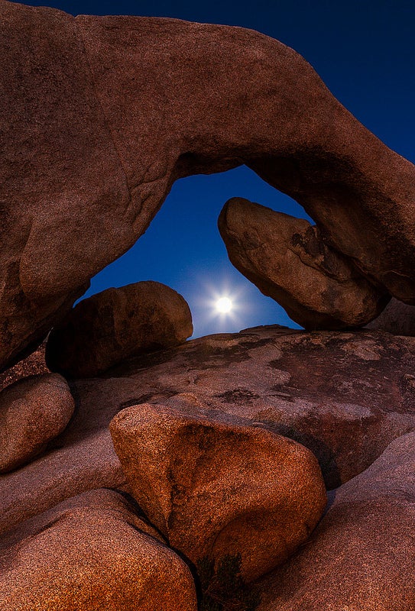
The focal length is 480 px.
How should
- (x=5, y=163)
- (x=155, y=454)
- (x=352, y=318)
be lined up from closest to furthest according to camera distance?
1. (x=155, y=454)
2. (x=5, y=163)
3. (x=352, y=318)

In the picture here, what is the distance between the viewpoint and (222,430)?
8.60ft

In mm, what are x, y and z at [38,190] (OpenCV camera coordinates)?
(-1394, -950, 3949)

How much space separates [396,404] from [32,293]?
3.85 metres

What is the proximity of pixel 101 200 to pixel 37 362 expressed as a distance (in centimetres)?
424

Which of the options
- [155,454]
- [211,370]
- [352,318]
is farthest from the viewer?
[352,318]

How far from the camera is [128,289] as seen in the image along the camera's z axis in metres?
6.54

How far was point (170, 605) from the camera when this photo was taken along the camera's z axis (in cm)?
214

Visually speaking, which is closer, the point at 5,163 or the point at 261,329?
the point at 5,163

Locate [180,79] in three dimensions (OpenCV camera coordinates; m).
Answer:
(-0.27, -2.25, 4.75)

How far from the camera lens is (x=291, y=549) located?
2760mm

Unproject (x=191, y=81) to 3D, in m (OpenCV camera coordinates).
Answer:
(-0.16, -2.24, 4.79)

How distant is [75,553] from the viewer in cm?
209

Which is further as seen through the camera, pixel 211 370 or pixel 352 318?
pixel 352 318

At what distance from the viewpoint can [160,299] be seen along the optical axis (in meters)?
6.55

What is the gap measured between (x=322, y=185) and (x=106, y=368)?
12.4 feet

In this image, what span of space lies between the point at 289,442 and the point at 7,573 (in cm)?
159

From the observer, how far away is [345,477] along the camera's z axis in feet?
14.1

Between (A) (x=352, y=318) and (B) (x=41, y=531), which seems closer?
(B) (x=41, y=531)

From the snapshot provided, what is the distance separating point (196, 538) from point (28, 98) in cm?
363

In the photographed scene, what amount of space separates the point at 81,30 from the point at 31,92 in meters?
0.89

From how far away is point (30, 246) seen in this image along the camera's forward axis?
390cm

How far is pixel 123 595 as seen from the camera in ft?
6.65
